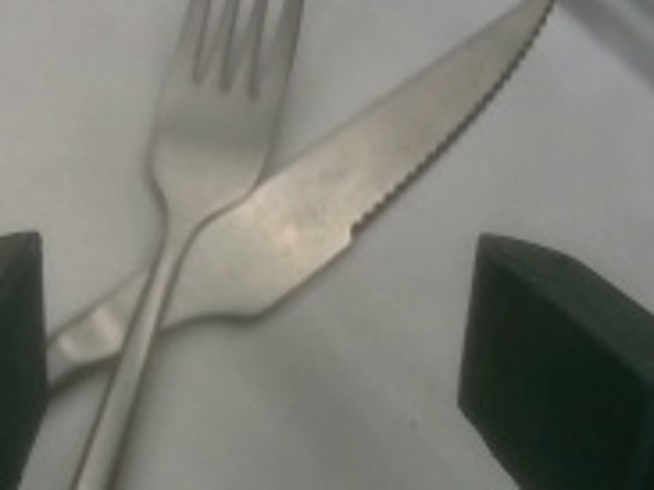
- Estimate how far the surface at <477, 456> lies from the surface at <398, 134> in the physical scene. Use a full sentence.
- Measured in 3D, the distance from the surface at <398, 134> to the surface at <477, 456> is 6.4cm.
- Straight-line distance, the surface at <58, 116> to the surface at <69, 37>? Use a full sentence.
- The direct distance between the surface at <58, 116> and the surface at <69, 37> works out to 1.8cm.
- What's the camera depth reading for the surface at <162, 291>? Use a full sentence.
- Seen from the camera, the surface at <162, 291> lies at a depth of 14.6cm.
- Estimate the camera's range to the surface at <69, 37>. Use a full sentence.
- The depth of the surface at <69, 37> is 16.1cm.
